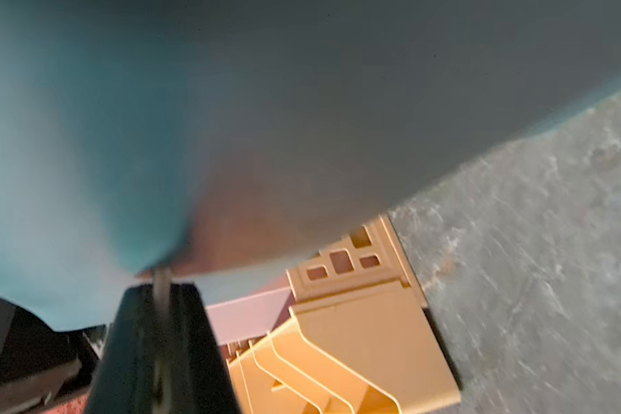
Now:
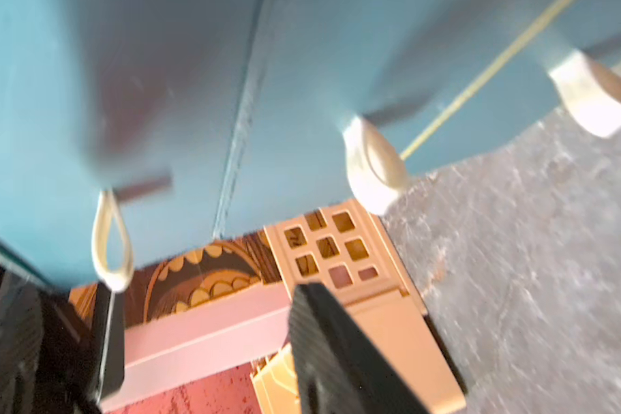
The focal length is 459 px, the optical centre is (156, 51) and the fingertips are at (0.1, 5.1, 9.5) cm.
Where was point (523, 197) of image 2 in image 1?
[558, 186]
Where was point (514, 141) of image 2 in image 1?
[557, 127]
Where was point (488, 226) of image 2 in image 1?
[511, 217]
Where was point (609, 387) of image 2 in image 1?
out of view
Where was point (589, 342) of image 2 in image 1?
[615, 338]
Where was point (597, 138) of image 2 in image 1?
out of view
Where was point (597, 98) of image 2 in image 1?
out of view
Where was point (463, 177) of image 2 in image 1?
[489, 166]
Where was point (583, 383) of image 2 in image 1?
[601, 381]
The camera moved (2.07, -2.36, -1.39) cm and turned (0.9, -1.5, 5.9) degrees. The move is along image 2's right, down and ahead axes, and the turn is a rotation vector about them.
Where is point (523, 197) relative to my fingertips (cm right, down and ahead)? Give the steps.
In image 1: (558, 186)
Lens distortion: small
Corrected for the turn = (558, 186) rotated by (-0.9, 1.5, -5.9) degrees = (594, 153)
Parallax in x = 594 - 523 = 71 px
Pixels from centre = 594 - 156 = 438 px
Depth = (focal length × move right - pixels from centre × move ahead) / parallax = (459 × 2.07 - 438 × (-1.39)) / 71 = (950.13 - (-608.82)) / 71 = 1558.95 / 71 = 22.0 cm
Right of the camera ≈ 17.7 cm
Down from the camera ≈ 6.6 cm
From the fingertips = (right, down, depth) - fingertips = (17.7, 6.6, 22.0) - (0.1, 5.1, 9.5) = (17.6, 1.5, 12.5) cm
Between the fingers? no
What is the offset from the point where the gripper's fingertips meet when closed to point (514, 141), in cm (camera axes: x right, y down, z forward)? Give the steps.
In image 1: (557, 127)
Lens distortion: small
Corrected for the turn = (557, 127) rotated by (-0.9, 1.5, -5.9) degrees = (586, 93)
Parallax in x = 586 - 514 = 72 px
Pixels from centre = 586 - 156 = 430 px
Depth = (focal length × move right - pixels from centre × move ahead) / parallax = (459 × 2.07 - 430 × (-1.39)) / 72 = (950.13 - (-597.7)) / 72 = 1547.83 / 72 = 21.5 cm
Right of the camera ≈ 16.9 cm
Down from the camera ≈ 4.0 cm
From the fingertips = (right, down, depth) - fingertips = (16.9, 4.0, 21.5) - (0.1, 5.1, 9.5) = (16.8, -1.1, 12.0) cm
Between the fingers? no
